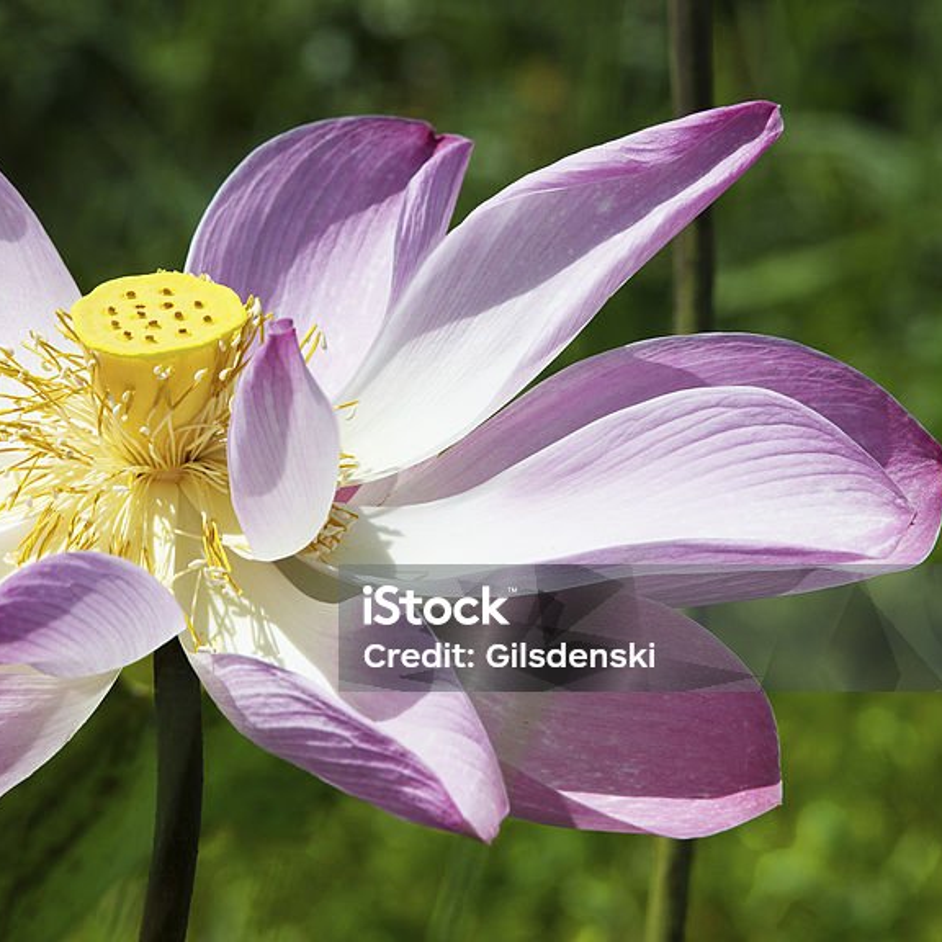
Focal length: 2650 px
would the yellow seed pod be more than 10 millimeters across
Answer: Yes
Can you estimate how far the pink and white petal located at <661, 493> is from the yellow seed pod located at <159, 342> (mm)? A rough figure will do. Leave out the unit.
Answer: 85
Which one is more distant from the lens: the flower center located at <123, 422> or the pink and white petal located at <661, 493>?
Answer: flower center
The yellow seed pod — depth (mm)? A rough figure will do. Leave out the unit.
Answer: 393
